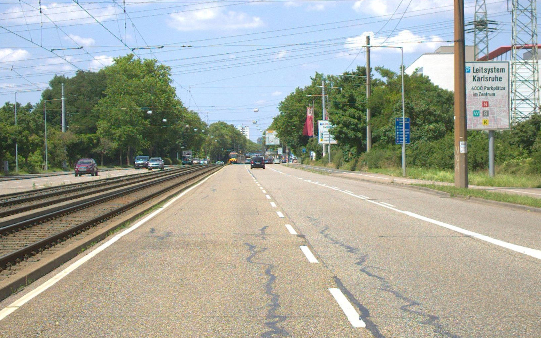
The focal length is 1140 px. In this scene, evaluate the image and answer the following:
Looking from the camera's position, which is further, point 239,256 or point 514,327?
point 239,256

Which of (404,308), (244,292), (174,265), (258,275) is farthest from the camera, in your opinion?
(174,265)

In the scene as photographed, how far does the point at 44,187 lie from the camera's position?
50714 mm

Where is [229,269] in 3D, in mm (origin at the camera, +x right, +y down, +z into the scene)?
(-547, 1325, 15112)

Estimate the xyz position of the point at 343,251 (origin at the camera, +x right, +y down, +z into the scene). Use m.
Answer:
(1.17, 1.30, 18.19)

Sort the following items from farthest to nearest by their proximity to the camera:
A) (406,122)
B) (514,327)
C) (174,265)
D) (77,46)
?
(406,122) → (77,46) → (174,265) → (514,327)

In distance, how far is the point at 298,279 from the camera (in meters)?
13.9

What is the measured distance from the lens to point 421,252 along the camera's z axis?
17994 millimetres

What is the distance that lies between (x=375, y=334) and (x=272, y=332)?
34.5 inches

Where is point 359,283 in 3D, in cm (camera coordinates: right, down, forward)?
(106, 136, 1362)

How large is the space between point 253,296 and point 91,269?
3394 mm

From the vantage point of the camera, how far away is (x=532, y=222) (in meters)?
25.2

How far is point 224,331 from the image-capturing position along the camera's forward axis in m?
9.81

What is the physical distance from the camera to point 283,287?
43.1ft

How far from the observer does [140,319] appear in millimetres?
10501

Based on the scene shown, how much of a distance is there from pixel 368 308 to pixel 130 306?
2387 millimetres

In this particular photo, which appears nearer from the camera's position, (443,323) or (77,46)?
(443,323)

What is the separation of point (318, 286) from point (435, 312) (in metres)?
2.38

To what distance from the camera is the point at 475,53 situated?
43.7 meters

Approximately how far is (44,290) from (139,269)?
2535 millimetres

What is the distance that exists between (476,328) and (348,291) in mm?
2880

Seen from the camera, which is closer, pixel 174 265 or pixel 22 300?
pixel 22 300

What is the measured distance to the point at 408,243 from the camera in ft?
63.8
